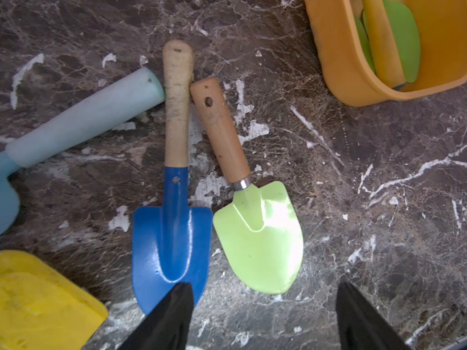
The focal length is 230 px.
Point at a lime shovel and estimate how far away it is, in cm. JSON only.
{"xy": [258, 231], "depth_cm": 21.2}
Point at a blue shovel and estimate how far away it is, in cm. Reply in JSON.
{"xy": [173, 228], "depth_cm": 18.4}
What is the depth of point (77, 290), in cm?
15.9
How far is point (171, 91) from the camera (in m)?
0.171
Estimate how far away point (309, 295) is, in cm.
23.1
